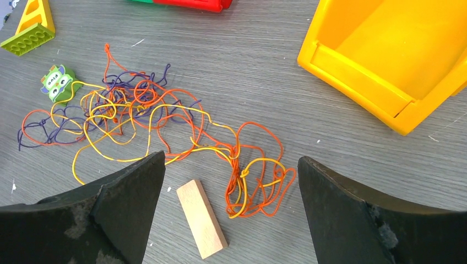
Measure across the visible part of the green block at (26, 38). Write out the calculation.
Physical size ~ 3.8 cm
Opposite edges: (22, 31), (32, 49)
Size in pixels = sqrt((32 - 22)**2 + (49 - 31)**2) = 21 px
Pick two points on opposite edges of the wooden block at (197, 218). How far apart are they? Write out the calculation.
Physical size ~ 2.7 cm
Opposite edges: (188, 223), (213, 212)
Size in pixels = sqrt((213 - 188)**2 + (223 - 212)**2) = 27 px
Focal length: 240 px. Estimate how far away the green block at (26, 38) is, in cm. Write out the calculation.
Distance from the camera = focal length * physical size / size in pixels = 240 * 3.8 / 21 = 43.4 cm
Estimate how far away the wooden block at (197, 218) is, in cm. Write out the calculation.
Distance from the camera = focal length * physical size / size in pixels = 240 * 2.7 / 27 = 24.0 cm
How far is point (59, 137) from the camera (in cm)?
36.4
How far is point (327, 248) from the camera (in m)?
0.10
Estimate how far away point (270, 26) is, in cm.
30.1
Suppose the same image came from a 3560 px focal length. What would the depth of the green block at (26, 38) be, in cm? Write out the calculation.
Distance from the camera = focal length * physical size / size in pixels = 3560 * 3.8 / 21 = 644.2 cm
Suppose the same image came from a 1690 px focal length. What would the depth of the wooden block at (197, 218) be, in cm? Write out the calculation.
Distance from the camera = focal length * physical size / size in pixels = 1690 * 2.7 / 27 = 169.0 cm
